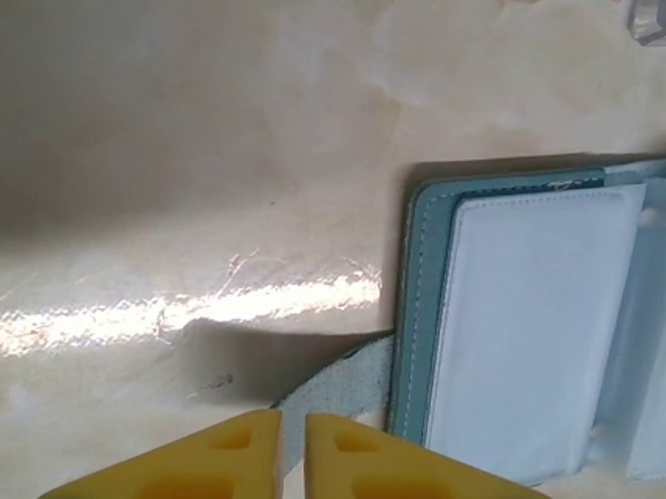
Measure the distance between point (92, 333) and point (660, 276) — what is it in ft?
0.507

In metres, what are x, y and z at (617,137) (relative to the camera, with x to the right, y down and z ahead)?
(0.076, -0.030, 0.167)

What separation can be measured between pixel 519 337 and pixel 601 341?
3.0 cm

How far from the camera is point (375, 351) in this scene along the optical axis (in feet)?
0.519

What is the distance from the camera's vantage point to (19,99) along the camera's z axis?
0.106m

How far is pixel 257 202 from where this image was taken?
0.132 meters

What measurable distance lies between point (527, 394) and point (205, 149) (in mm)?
114

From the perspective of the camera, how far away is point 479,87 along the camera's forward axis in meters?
0.144

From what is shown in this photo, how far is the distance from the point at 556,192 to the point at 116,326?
11.0 cm

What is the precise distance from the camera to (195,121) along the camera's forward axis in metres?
0.120

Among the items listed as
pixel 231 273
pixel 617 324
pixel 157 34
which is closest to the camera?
pixel 157 34

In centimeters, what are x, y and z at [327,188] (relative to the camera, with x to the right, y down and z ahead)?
(-0.1, -1.4, 13.8)

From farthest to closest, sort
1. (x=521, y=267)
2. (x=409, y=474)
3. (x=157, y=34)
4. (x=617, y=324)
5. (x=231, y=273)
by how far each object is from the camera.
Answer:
(x=617, y=324)
(x=521, y=267)
(x=231, y=273)
(x=157, y=34)
(x=409, y=474)

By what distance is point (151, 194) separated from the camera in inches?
4.81

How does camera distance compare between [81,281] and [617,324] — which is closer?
[81,281]

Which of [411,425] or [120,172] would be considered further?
[411,425]

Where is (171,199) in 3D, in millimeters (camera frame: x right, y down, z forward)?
(-34, -10, 124)

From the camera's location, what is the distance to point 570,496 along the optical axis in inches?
8.64

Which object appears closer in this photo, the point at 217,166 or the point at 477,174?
the point at 217,166

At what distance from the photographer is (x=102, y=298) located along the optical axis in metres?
0.126

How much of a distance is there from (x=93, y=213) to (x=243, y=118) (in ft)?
0.118

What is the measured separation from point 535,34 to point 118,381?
12.6 centimetres

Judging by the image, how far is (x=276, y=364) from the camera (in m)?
0.150
